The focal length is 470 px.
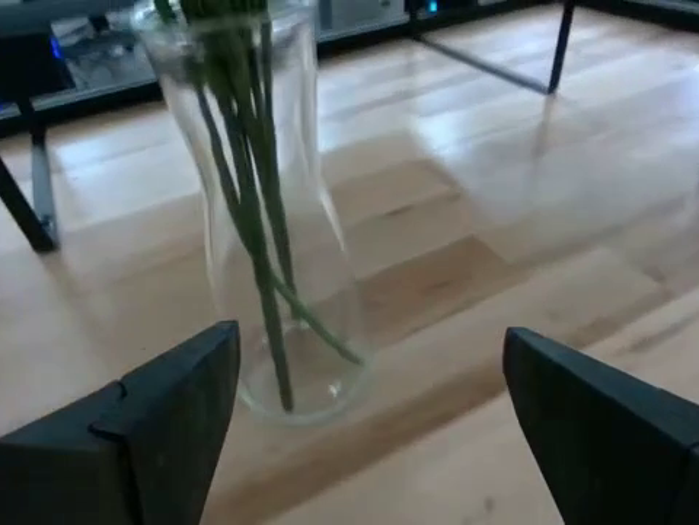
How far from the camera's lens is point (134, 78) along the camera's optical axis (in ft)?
1.481

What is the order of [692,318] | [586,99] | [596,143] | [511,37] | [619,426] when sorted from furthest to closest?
[511,37] > [586,99] > [596,143] > [692,318] > [619,426]

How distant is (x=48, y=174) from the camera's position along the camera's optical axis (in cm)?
34.7

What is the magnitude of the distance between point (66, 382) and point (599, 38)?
0.568m

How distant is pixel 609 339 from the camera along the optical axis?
20.6cm

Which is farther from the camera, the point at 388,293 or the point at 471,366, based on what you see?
the point at 388,293

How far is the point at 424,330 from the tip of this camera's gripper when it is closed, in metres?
0.110

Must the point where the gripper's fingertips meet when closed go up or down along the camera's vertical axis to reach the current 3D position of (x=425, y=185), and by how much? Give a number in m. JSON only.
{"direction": "up", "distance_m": 0.069}

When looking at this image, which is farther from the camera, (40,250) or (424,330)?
(40,250)

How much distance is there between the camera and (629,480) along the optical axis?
0.230ft

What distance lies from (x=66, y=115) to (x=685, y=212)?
0.482 meters

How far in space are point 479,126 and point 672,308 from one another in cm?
20.0

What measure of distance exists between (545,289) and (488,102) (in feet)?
0.726

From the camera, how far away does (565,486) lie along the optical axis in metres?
0.086

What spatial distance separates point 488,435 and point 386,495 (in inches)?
1.75

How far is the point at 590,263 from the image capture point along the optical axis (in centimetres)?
24.3

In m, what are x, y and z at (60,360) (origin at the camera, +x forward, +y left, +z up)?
(0.211, 0.133, -0.045)

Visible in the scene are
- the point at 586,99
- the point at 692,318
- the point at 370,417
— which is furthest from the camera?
the point at 586,99

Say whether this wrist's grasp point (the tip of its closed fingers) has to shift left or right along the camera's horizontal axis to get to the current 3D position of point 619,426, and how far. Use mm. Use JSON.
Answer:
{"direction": "right", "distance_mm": 34}

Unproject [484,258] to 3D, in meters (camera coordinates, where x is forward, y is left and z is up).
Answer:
(0.251, -0.071, 0.002)

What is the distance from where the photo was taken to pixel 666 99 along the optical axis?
0.382 m

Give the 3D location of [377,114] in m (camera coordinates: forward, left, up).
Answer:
(0.391, -0.023, 0.122)

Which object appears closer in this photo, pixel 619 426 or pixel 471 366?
pixel 619 426

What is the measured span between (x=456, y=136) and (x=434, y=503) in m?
0.269

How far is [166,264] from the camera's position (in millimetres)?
261

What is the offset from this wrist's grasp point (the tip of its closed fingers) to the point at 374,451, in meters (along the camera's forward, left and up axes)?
(0.064, -0.003, -0.050)

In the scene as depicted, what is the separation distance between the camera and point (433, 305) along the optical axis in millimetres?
227
